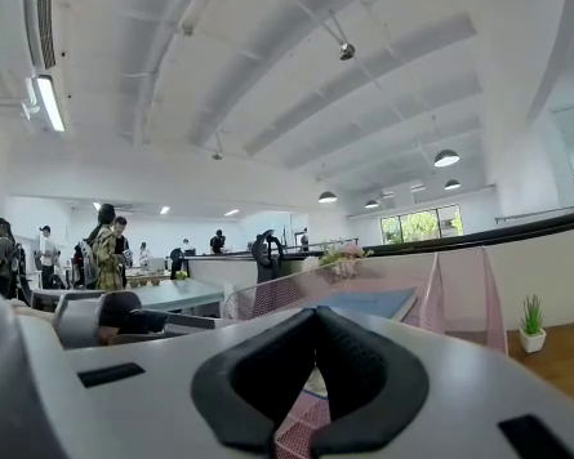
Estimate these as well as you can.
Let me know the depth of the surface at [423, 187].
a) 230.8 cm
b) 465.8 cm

b

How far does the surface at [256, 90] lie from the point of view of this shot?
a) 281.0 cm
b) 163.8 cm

a

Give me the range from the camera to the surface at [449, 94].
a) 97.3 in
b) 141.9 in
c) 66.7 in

a

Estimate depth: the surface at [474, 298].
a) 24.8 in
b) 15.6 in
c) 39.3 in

b

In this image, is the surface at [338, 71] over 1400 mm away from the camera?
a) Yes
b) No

a

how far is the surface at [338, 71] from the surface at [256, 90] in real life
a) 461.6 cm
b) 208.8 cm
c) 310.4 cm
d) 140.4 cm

d

